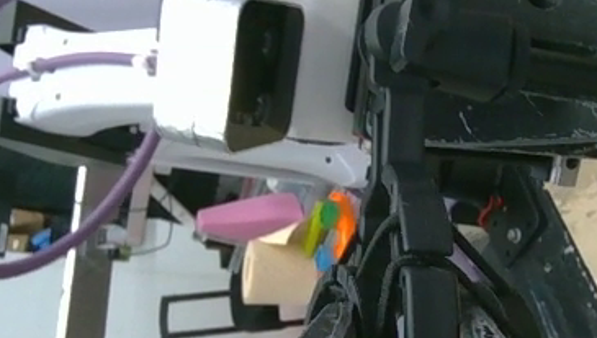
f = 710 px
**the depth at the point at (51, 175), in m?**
Its depth is about 1.43 metres.

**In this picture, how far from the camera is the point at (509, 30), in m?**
The depth is 0.18 metres.

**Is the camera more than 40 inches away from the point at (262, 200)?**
Yes

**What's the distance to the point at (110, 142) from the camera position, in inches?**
I'd estimate 21 inches.

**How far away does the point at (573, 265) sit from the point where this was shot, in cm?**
The camera is 56 centimetres from the point at (573, 265).

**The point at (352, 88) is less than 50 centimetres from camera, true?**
Yes

